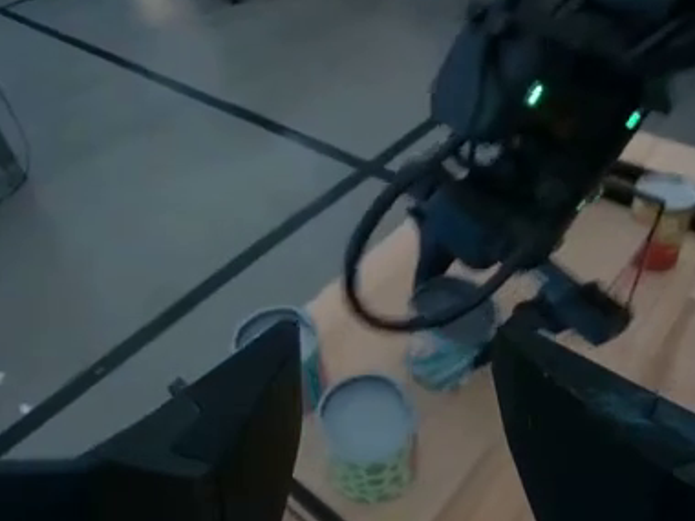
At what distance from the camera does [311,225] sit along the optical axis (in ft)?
7.323

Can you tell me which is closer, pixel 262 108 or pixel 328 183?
pixel 328 183

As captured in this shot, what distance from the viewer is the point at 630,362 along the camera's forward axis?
62.6cm

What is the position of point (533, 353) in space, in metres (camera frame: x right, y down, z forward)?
(0.029, 0.014, 0.092)

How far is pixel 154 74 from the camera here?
10.875ft

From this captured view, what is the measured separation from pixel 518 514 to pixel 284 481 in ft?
1.632

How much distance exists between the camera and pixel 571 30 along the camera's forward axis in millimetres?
288

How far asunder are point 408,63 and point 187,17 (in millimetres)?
1653

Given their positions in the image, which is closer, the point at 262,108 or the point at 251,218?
the point at 251,218

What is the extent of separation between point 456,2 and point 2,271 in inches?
117.26

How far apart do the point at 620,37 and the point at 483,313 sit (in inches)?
8.07

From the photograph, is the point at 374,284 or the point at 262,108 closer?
the point at 374,284

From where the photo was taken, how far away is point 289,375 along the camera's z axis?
3.57 inches

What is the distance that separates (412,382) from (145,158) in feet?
8.137

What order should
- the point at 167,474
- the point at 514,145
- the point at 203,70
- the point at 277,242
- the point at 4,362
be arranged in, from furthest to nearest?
the point at 203,70, the point at 277,242, the point at 4,362, the point at 514,145, the point at 167,474

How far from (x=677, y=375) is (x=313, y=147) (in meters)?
2.169

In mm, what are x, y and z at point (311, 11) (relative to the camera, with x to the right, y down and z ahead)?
(-229, -1606, 3793)

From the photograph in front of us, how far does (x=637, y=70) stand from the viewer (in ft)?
0.958

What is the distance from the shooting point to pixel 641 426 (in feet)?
0.220

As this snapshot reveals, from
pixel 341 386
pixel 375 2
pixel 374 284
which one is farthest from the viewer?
pixel 375 2

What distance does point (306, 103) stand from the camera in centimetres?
293.2

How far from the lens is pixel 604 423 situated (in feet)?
0.228

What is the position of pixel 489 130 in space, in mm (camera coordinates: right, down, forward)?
(73, -67, 303)
